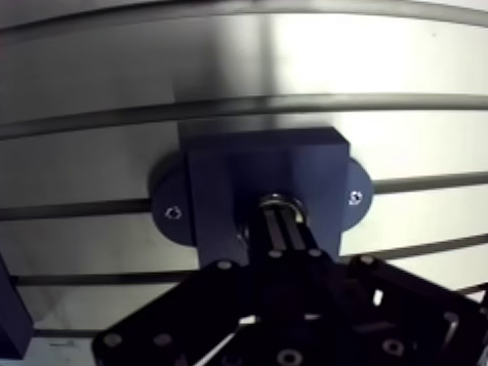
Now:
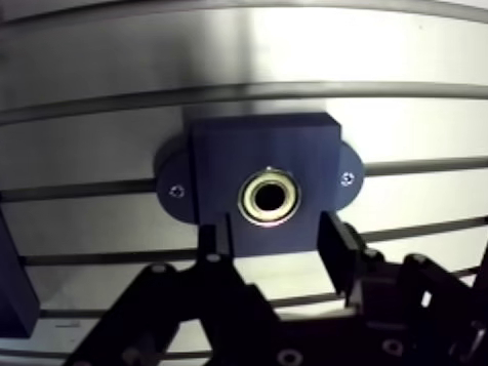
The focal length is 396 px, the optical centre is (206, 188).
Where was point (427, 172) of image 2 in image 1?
[438, 188]
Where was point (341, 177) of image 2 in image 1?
[349, 196]
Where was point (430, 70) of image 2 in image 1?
[443, 80]
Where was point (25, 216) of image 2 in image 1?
[15, 236]
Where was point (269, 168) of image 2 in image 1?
[272, 188]
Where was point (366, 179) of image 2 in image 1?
[375, 197]
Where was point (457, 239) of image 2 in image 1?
[469, 255]
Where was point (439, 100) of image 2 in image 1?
[452, 113]
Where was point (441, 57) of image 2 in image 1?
[455, 67]
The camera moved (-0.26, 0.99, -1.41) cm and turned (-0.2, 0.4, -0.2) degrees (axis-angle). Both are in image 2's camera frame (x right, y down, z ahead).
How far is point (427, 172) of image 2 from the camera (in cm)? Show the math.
Same point in image 1: (438, 188)
Lens distortion: too large to triangulate
Depth by eye ≈ 22.8 cm
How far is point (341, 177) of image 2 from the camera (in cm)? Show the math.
Same point in image 1: (349, 196)
Lens distortion: too large to triangulate
Depth by eye ≈ 21.5 cm
